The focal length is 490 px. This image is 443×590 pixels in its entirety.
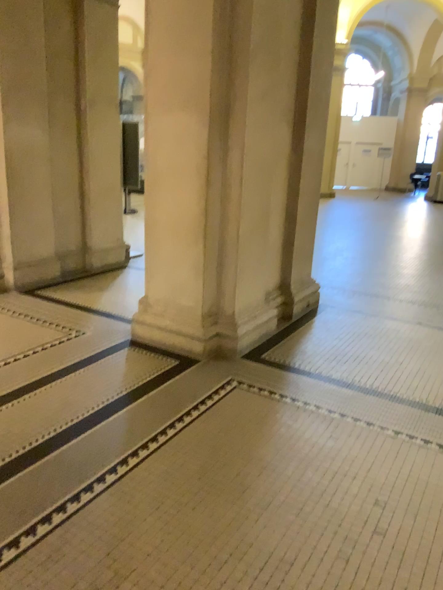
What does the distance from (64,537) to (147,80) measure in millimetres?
2940

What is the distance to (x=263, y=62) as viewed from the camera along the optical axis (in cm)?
344

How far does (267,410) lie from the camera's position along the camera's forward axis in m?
2.96

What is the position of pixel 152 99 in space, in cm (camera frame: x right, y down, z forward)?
(-49, -136, 353)

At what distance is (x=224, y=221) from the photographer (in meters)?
3.66

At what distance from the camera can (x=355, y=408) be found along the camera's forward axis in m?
3.03

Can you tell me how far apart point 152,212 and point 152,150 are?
0.46 meters

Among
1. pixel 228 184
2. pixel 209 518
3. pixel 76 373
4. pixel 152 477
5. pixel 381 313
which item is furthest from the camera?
pixel 381 313

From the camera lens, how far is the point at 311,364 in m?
3.64

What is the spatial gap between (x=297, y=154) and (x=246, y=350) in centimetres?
181

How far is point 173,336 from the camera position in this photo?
3750 mm

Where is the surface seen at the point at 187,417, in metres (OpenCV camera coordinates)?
(-0.20, 0.75, 2.84)

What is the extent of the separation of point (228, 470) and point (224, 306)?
157 cm

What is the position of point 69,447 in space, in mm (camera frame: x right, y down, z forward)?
(-775, 813, 2510)

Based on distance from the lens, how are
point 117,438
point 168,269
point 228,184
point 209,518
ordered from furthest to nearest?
point 168,269
point 228,184
point 117,438
point 209,518

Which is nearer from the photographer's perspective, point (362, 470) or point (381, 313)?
point (362, 470)

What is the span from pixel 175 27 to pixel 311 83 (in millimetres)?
1546

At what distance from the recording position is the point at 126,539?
195 centimetres

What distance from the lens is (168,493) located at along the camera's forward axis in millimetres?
2223

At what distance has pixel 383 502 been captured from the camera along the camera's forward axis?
2221mm

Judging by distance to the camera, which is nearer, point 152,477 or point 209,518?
point 209,518

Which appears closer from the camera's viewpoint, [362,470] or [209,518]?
[209,518]

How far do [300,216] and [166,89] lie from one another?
1.69 m
